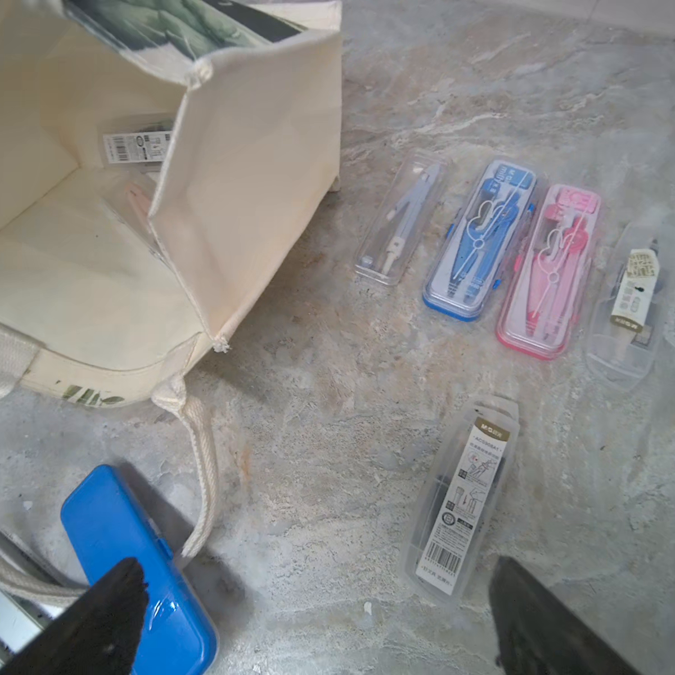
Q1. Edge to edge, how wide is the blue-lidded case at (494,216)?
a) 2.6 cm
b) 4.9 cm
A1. b

